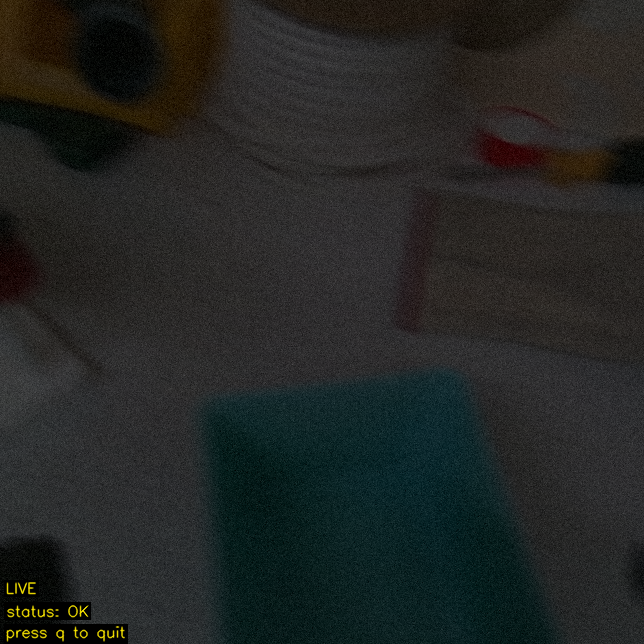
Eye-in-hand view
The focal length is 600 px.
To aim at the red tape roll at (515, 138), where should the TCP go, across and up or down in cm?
right: 12.6 cm and up: 1.8 cm
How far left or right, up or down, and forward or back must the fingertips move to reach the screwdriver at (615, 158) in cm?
right: 19.5 cm, up: 0.7 cm and forward: 37.8 cm
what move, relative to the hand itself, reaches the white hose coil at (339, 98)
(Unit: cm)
left: 0.4 cm, up: 4.8 cm and forward: 33.5 cm
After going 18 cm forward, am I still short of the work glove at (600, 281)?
yes
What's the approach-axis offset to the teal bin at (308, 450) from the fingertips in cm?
15.0 cm
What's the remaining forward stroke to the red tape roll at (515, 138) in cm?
39.5 cm
